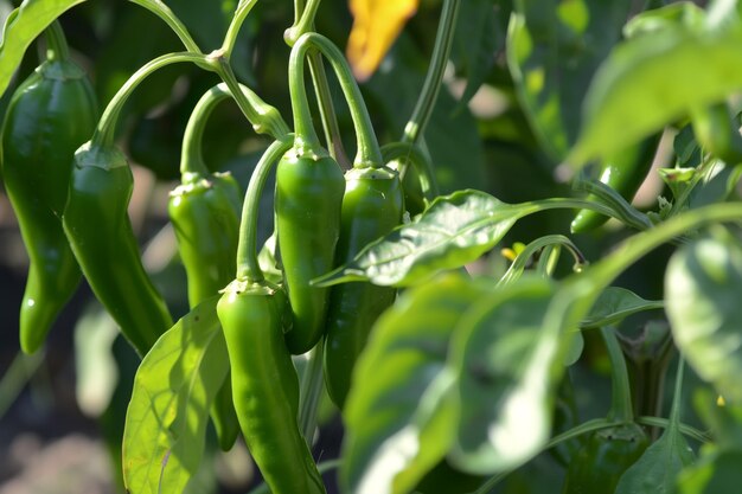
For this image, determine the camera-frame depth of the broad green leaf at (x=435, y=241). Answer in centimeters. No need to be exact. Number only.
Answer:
66
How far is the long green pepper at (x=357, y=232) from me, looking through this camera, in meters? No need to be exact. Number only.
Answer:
0.73
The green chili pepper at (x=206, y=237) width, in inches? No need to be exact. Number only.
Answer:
1
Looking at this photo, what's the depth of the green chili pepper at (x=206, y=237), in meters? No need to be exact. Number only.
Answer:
0.80
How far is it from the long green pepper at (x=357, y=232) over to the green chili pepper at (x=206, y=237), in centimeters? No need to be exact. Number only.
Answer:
9
